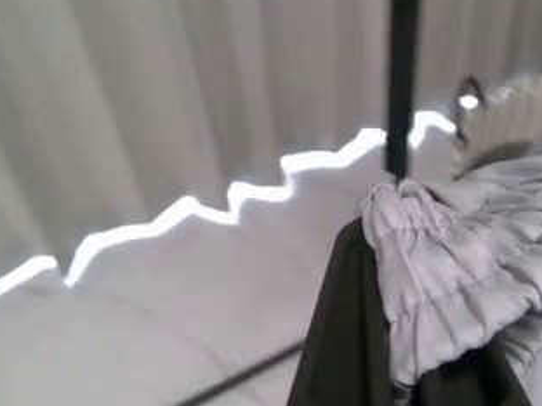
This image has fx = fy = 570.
Which is closer to where the photo was taken from, the spot at x=33, y=125 or the spot at x=501, y=101?
The spot at x=501, y=101.
Compare the depth of the spot at x=501, y=0 and the spot at x=122, y=132; which is closer to the camera?
The spot at x=122, y=132.
What's the z-distance of the spot at x=290, y=37 from the camera? Roughly is fine.
1.4 metres.
Guess how far the spot at x=216, y=65 is from the lens. Roughly is fine.
1.4 metres.
Estimate depth: the spot at x=106, y=233. Roughly is fine.
1.5 metres.
Quick check: how far is the spot at x=290, y=37 from the spot at x=501, y=0? Roughly is fine.
0.7 metres.
